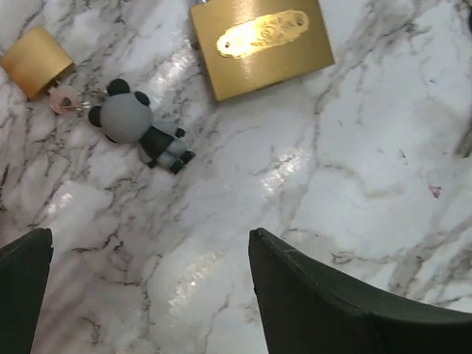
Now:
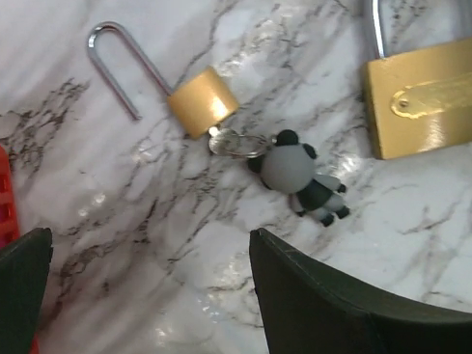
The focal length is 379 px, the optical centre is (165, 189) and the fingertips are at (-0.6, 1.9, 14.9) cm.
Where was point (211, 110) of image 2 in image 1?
[44, 68]
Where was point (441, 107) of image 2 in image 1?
[264, 44]
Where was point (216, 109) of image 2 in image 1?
[49, 66]
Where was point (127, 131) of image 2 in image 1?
out of view
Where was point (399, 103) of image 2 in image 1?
[223, 45]
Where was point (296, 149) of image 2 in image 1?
[129, 97]
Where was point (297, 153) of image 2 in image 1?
[130, 101]
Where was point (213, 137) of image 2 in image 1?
[52, 95]
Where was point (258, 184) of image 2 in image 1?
[105, 140]
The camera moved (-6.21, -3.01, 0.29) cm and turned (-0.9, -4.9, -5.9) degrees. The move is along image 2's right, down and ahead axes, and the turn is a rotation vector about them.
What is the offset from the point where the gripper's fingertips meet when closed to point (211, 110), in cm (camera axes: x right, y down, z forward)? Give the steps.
In image 1: (44, 68)
Lens distortion: small
Without the rotation = (44, 68) rotated by (0.9, 4.9, 5.9) degrees = (91, 54)
Shift in x = 91 - 211 = -120 px
Pixels from centre = 91 - 165 = -74 px
Depth = (focal length × move right - pixels from centre × move ahead) / shift = (379 × (-6.21) - (-74) × 0.29) / (-120) = (-2353.59 - (-21.46)) / (-120) = -2332.13 / (-120) = 19.4 cm
Right of the camera = (x - centre x) × depth / focal length = (211 - 165) × 19.4 / 379 = 2.4 cm
Down from the camera = (y - centre y) × depth / focal length = (110 - 189) × 19.4 / 379 = -4.0 cm
Offset = (right, down, depth) - fingertips = (2.4, -4.0, 19.4) - (-0.6, 1.9, 14.9) = (3.0, -5.9, 4.5) cm
Between the fingers? no
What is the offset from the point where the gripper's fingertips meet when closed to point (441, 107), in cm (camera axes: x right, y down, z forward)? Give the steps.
In image 1: (264, 44)
Lens distortion: small
Without the rotation = (264, 44) rotated by (0.9, 4.9, 5.9) degrees = (316, 46)
Shift in x = 316 - 441 = -125 px
Pixels from centre = 316 - 165 = 151 px
Depth = (focal length × move right - pixels from centre × move ahead) / shift = (379 × (-6.21) - 151 × 0.29) / (-125) = (-2353.59 - 43.79) / (-125) = -2397.38 / (-125) = 19.2 cm
Right of the camera ≈ 14.2 cm
Down from the camera ≈ -4.2 cm
Offset = (right, down, depth) - fingertips = (14.2, -4.2, 19.2) - (-0.6, 1.9, 14.9) = (14.8, -6.1, 4.3) cm
Between the fingers? no
